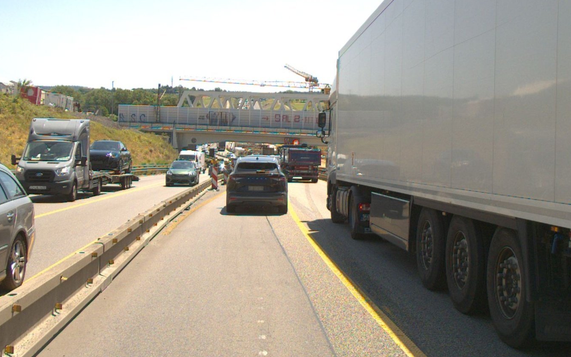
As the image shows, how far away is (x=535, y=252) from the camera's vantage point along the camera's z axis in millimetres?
5531

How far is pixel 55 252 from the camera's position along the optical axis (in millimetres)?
10940

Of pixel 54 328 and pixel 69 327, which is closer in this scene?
pixel 54 328

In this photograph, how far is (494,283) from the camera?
6373mm

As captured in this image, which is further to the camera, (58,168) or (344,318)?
(58,168)

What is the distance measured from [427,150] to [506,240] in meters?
2.22

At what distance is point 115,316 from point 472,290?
3514 millimetres

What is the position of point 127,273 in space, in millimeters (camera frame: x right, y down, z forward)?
(-2120, 1216, 9146)

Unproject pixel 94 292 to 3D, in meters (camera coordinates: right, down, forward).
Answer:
(-2.05, 1.16, 7.30)

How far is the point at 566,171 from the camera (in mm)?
4813

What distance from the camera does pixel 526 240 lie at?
5.71 meters

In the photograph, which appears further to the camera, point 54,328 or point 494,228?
point 494,228

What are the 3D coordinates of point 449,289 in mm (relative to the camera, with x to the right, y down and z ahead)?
(1829, 1181, 7816)

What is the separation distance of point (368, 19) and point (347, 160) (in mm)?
3428

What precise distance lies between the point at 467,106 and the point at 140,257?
231 inches

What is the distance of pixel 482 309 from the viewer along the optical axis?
6648 millimetres

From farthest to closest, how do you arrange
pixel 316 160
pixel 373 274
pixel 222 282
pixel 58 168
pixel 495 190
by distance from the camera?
pixel 316 160 > pixel 58 168 > pixel 373 274 > pixel 222 282 > pixel 495 190

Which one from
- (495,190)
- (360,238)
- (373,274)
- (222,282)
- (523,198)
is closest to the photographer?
(523,198)

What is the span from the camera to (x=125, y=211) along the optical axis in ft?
65.4

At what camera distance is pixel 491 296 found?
638 centimetres

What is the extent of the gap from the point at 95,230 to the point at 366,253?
5998 millimetres

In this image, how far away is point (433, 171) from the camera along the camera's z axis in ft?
26.3

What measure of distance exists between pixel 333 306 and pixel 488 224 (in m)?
1.80
